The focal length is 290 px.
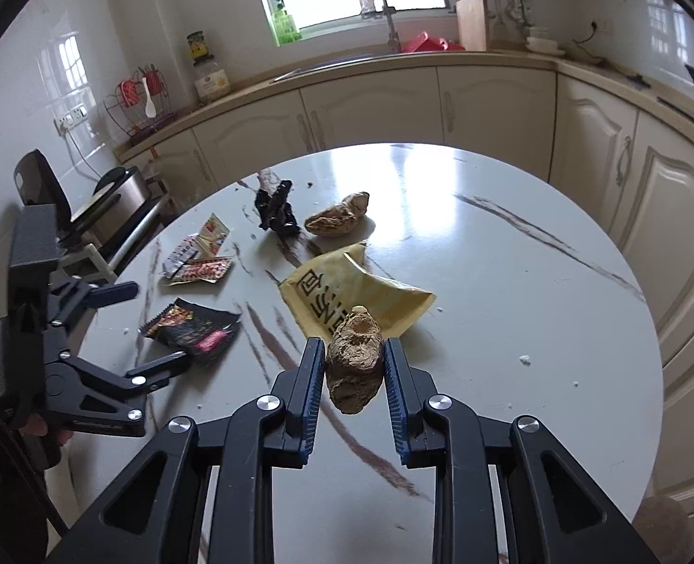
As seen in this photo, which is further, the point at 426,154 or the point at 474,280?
the point at 426,154

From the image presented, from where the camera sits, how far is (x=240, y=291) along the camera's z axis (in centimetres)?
23.1

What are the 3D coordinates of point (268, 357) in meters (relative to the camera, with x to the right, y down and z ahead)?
(-0.051, 0.049, 0.182)

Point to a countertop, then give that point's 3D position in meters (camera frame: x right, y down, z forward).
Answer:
(378, 63), at (0.087, -0.624, 0.669)

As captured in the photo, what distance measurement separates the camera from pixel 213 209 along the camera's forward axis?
0.360m

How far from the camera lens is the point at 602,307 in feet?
0.466

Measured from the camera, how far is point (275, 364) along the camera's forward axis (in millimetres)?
177

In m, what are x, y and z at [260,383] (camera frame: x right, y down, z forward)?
(-0.053, 0.063, 0.170)

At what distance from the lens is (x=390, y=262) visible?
0.711 feet

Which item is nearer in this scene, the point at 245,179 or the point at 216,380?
the point at 216,380

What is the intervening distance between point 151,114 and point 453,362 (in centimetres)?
136.6

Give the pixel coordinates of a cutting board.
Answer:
(470, 22)

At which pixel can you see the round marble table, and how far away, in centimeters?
(520, 301), 16.6 centimeters

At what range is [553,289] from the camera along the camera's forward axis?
0.164 m

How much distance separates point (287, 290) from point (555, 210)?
0.245 metres

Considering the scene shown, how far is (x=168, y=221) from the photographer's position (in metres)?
0.945

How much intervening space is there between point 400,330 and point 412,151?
275 millimetres

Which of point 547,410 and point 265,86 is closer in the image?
point 547,410

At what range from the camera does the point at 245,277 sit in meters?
0.243

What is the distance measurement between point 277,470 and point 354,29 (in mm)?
1465
